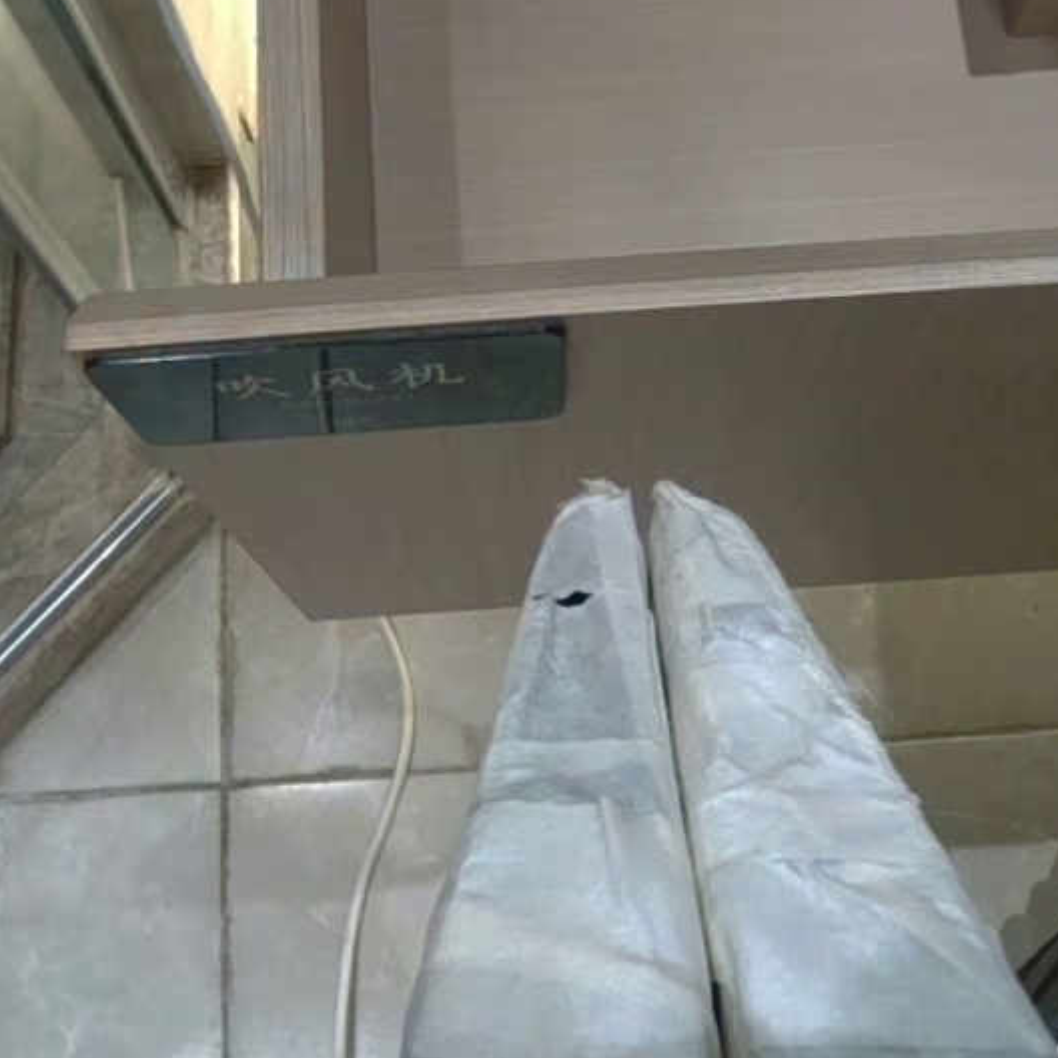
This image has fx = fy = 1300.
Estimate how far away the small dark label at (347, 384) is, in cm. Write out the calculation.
Real size ≈ 9.4 cm
Endpoints: (115, 401), (565, 369)
Size in the image = √((565 − 115)² + (401 − 369)²) = 451 px
Distance = focal length × real size ÷ size in the image = 1300 × 9.4 ÷ 451 = 27.1 cm
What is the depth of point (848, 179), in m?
0.477
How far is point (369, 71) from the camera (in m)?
0.491
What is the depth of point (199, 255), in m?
0.714
